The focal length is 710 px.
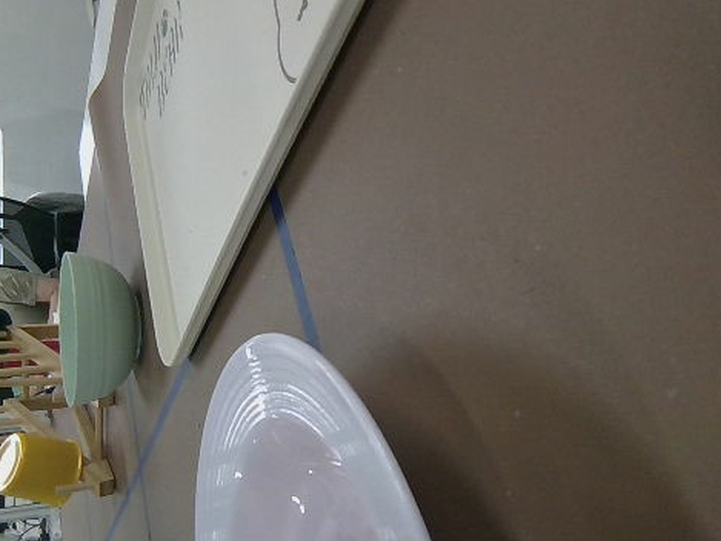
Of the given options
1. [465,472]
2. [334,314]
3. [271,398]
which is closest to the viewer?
[465,472]

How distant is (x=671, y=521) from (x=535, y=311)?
0.057 meters

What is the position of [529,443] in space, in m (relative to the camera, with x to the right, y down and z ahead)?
(0.043, 0.044, 0.179)

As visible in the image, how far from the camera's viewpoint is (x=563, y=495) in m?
0.169

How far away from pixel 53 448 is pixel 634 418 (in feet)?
2.463

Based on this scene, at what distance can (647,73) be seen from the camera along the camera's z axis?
14.8 centimetres

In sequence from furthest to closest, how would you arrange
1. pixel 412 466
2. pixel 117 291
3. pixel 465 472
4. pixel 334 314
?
1. pixel 117 291
2. pixel 334 314
3. pixel 412 466
4. pixel 465 472

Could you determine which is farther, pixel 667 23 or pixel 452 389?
pixel 452 389

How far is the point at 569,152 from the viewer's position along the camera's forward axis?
0.167m

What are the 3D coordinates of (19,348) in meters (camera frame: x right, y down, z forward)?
(-0.442, 0.101, 0.909)

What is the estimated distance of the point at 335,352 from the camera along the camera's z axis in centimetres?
27.7

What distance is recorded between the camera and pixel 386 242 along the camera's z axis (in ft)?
0.792

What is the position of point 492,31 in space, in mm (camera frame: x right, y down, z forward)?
(35, -64, 191)

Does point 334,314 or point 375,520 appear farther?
point 334,314

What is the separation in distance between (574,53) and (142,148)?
1.535ft

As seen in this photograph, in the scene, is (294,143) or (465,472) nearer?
(465,472)

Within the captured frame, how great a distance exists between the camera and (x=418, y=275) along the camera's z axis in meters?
0.224

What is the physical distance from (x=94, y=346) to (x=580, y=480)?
478mm

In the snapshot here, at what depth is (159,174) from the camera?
530 millimetres

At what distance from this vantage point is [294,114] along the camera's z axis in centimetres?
28.5

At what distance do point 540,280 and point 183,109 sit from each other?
34.7cm

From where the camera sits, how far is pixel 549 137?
17.3 centimetres

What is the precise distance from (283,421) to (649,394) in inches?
5.40
